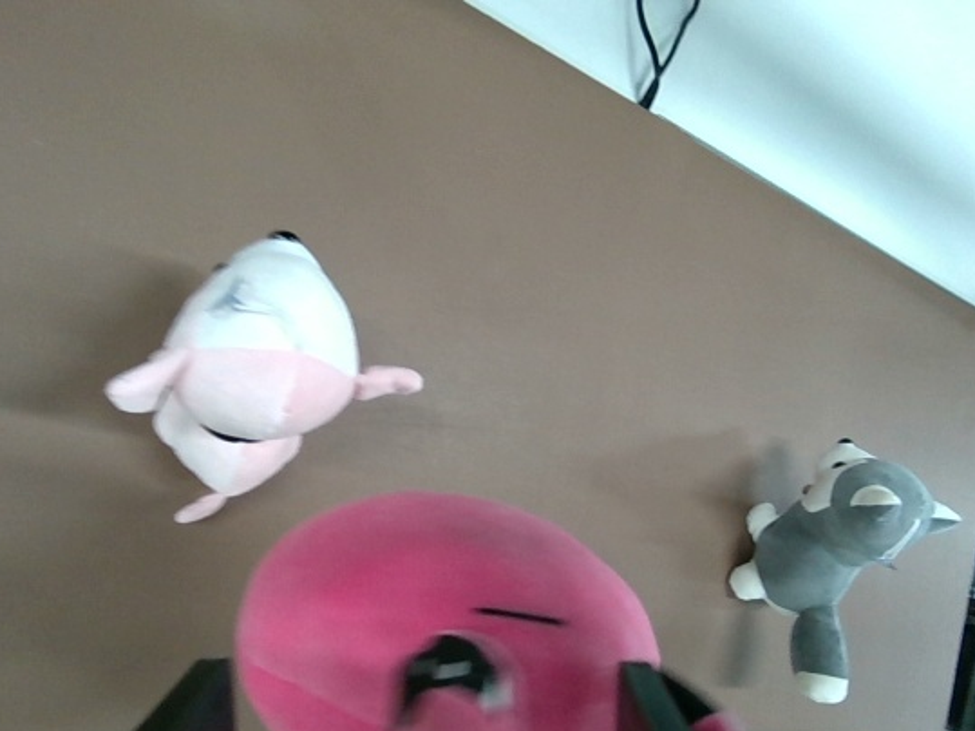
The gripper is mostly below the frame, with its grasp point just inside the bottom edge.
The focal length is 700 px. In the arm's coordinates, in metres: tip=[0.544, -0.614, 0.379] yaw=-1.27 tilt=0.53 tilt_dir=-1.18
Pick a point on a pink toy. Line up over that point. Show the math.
Pink toy: at (427, 598)
Going straight down, the gripper lands at: (424, 707)
Error right in the picture ≈ 0.005 m
Error up in the picture ≈ 0.024 m
Picture right, in the arm's axes = (cos(yaw), sin(yaw)) = (cos(-1.27), sin(-1.27)) = (0.296, -0.955)
Picture up, in the arm's axes = (-sin(yaw), cos(yaw)) = (0.955, 0.296)
Move = error right * picture right + error up * picture up = 0.005 * (0.296, -0.955) + 0.024 * (0.955, 0.296) = (0.024, 0.002) m
Target = tip + move = (0.544, -0.614) + (0.024, 0.002) = (0.568, -0.612) m
Length of the move = sqrt(0.024^2 + 0.002^2) = 0.024 m
Lined up before moving (within 0.02 m)? 0.024 >= 0.02, so no
